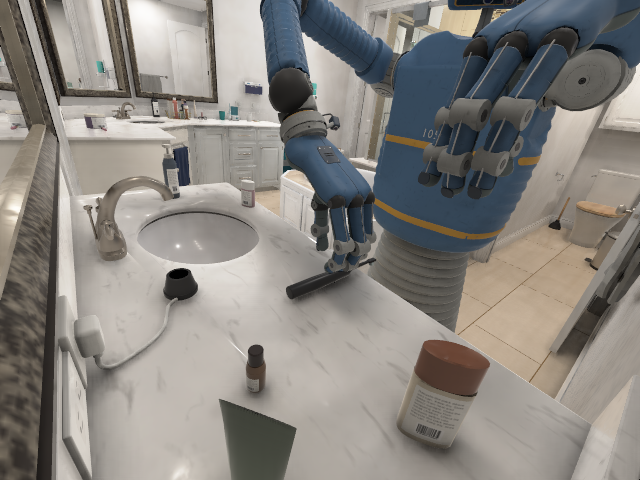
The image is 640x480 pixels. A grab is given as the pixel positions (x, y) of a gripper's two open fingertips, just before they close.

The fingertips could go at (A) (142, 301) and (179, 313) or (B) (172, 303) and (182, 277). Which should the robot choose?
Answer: B

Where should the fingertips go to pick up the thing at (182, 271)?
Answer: [[162, 284], [196, 296]]

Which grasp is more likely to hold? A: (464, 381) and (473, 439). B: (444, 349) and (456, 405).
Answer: B

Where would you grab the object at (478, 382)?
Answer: [[407, 361], [489, 388]]

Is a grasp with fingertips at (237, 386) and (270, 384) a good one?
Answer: No

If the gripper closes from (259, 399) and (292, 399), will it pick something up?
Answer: No

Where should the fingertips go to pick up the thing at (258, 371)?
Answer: [[237, 370], [273, 367]]

